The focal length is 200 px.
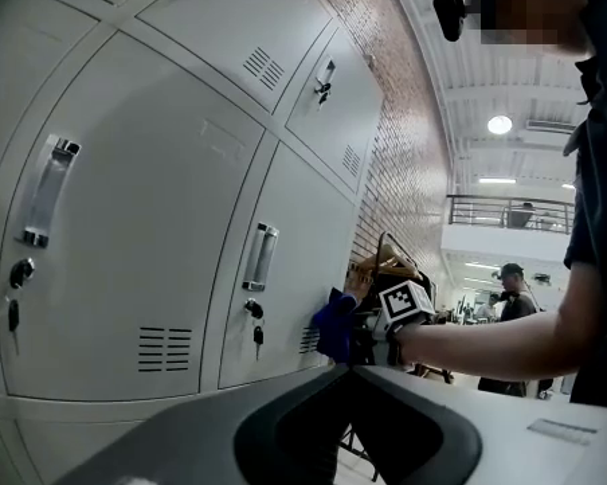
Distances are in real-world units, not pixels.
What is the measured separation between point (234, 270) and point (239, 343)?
118mm

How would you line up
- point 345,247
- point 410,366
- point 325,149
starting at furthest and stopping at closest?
1. point 345,247
2. point 325,149
3. point 410,366

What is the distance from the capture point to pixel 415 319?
0.30m

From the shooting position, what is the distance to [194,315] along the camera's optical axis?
0.26 m

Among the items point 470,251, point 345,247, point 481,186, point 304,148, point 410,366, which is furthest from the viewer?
point 481,186

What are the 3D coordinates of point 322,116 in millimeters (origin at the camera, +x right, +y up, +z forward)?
(33, 279, 419)

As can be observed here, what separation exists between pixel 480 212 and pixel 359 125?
16.031 feet

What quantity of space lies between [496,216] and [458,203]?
3.156 ft

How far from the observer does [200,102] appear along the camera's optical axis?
0.816ft

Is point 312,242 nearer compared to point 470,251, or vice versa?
point 312,242

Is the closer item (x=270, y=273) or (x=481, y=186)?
(x=270, y=273)

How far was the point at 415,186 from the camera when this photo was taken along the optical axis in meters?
2.33

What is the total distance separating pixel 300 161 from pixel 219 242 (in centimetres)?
21.0

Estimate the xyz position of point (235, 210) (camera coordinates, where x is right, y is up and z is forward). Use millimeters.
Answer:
(-99, 48, 301)

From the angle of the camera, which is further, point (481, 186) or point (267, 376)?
point (481, 186)

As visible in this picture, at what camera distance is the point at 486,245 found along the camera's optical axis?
3.18m

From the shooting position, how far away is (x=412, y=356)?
11.10 inches

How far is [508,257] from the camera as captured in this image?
9.315 ft

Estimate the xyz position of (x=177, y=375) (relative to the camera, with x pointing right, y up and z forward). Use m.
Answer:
(-0.182, -0.173, 0.233)

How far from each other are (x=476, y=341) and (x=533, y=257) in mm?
4784

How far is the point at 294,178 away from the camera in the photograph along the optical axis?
37.7cm

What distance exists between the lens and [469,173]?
12.717ft

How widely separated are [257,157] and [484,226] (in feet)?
16.20
